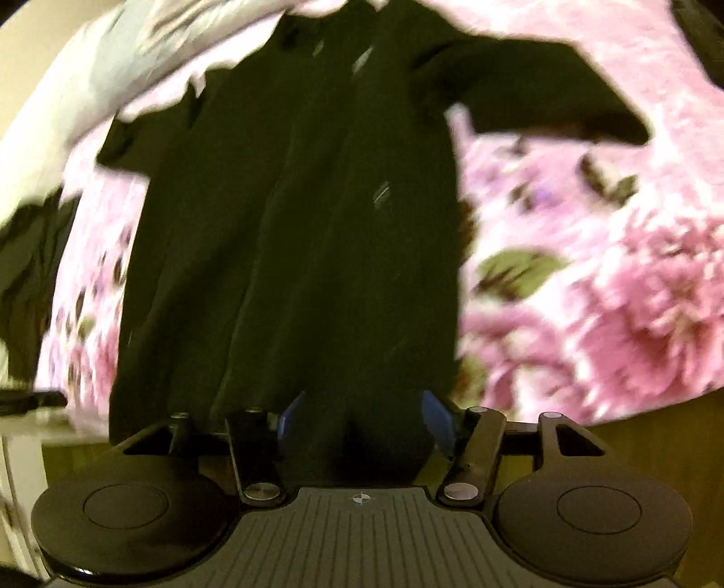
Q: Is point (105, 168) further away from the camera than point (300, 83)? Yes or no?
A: Yes.
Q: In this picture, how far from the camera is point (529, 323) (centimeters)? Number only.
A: 23.3
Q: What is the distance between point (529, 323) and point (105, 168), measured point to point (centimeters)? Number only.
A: 77.8
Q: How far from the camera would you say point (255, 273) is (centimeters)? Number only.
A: 29.7
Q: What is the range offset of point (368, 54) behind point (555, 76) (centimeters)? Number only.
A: 8.3
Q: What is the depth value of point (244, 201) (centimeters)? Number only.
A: 32.4
